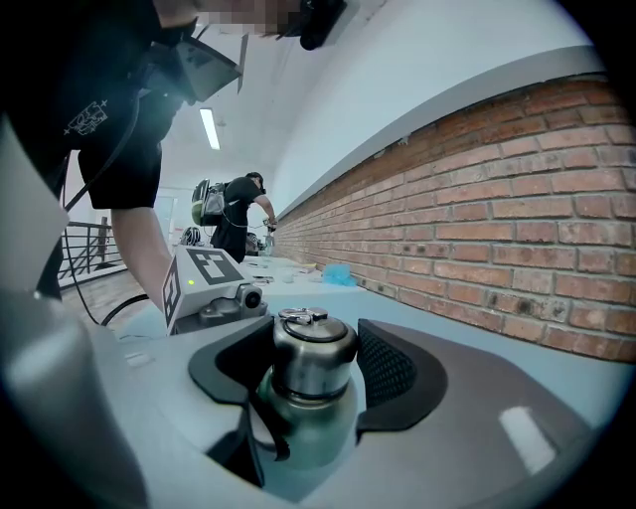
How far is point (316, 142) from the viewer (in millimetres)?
1038

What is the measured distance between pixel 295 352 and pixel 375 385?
4.8 centimetres

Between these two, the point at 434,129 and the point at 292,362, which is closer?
the point at 292,362

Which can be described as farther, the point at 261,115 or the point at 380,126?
the point at 261,115

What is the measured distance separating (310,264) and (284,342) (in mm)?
1141

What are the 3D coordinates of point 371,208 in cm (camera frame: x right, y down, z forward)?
(26.6, -20.5, 68.6)

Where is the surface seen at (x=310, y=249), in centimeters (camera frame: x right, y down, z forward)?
(-4.9, -1.6, 134.6)

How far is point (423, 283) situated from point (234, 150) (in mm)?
4112

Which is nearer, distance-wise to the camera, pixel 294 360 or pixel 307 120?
pixel 294 360

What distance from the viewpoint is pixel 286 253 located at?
2189 mm

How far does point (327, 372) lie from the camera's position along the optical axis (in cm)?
7.0

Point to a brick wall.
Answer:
(517, 179)

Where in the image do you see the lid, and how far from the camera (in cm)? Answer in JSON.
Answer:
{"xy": [313, 349], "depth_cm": 7.0}

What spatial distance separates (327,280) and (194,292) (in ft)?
2.211

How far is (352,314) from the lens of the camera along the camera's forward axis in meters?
0.401

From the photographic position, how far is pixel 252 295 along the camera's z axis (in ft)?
0.485

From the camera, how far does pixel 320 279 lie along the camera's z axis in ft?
2.617

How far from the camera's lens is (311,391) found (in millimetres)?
69

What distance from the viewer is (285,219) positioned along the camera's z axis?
2448mm
